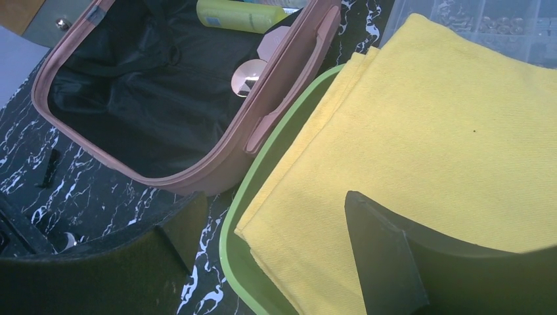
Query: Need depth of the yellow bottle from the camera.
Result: 44.2 cm
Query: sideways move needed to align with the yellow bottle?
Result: left: 5.9 cm
